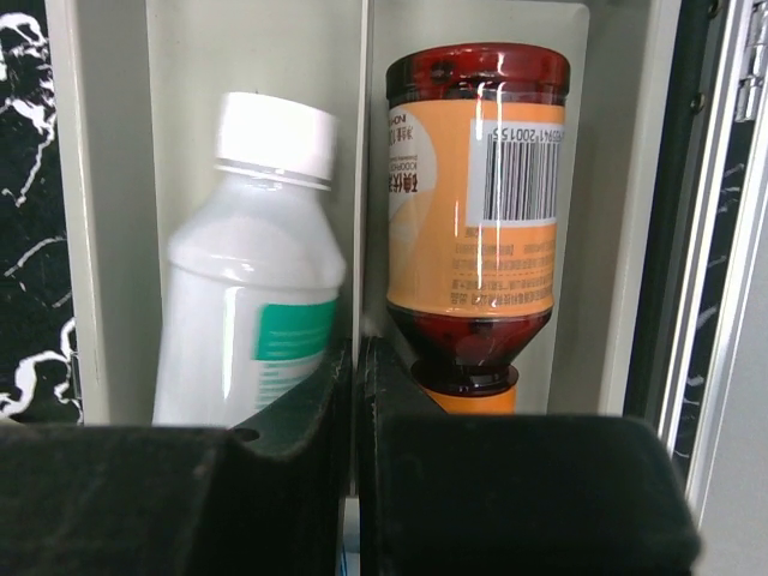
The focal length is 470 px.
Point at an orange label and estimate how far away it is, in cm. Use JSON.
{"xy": [473, 165], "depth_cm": 10.6}
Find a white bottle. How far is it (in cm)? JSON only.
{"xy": [257, 261], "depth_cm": 11.1}
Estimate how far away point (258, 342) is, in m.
0.114
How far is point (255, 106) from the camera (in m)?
0.112
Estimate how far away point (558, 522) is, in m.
0.030
